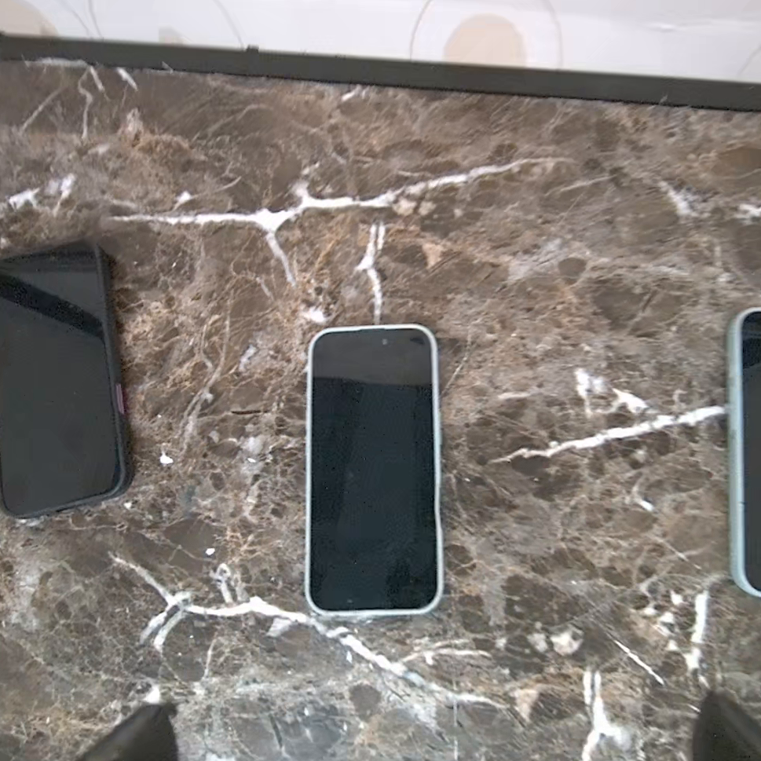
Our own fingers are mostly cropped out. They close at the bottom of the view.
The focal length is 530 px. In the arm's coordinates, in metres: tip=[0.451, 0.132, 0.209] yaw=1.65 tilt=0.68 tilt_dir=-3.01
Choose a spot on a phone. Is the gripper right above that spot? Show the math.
Phone: at (375, 571)
Where the gripper would land: (445, 607)
Gap right in the picture: about -0.038 m
Gap up in the picture: about 0.019 m
Picture right, in the arm's axes = (cos(yaw), sin(yaw)) = (cos(1.65), sin(1.65)) = (-0.079, 0.997)
Picture up, in the arm's axes = (-sin(yaw), cos(yaw)) = (-0.997, -0.079)
Move = gap right * picture right + gap up * picture up = -0.038 * (-0.079, 0.997) + 0.019 * (-0.997, -0.079) = (-0.016, -0.039) m
Target = tip + move = (0.451, 0.132) + (-0.016, -0.039) = (0.435, 0.093) m
Length of the move = sqrt((-0.016)^2 + (-0.039)^2) = 0.042 m
Lined up (within 0.02 m)? 0.042 >= 0.02, so no
